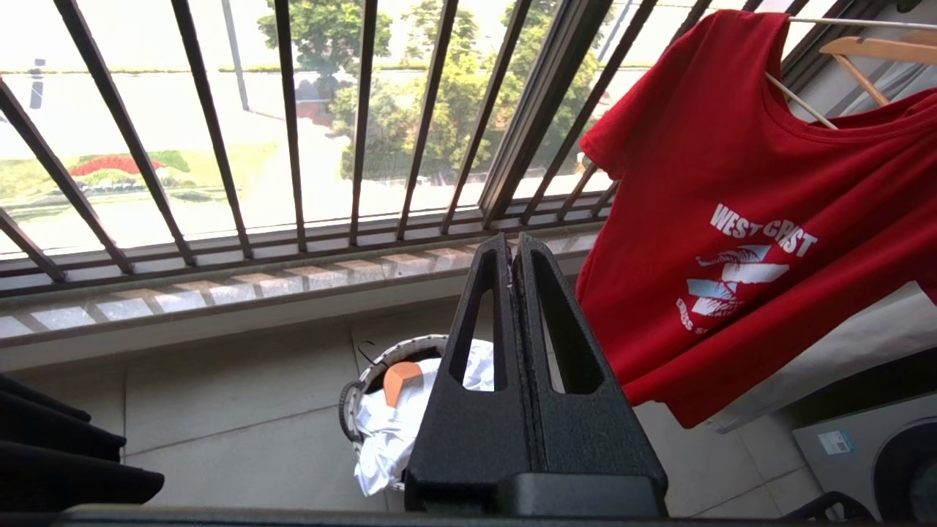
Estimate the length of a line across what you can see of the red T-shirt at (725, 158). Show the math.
True span ≈ 36.7 cm
Edge pixels: (660, 60), (836, 325)
Span in pixels = √((836 - 660)² + (325 - 60)²) = 318 px
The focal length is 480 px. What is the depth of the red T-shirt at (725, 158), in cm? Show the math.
Distance from the camera = focal length · true span / span in pixels = 480 · 36.7 / 318 = 55.4 cm
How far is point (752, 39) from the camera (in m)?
0.501
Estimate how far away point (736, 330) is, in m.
0.602
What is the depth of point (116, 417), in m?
1.165
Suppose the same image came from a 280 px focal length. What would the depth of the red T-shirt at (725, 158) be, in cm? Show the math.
Distance from the camera = focal length · true span / span in pixels = 280 · 36.7 / 318 = 32.3 cm
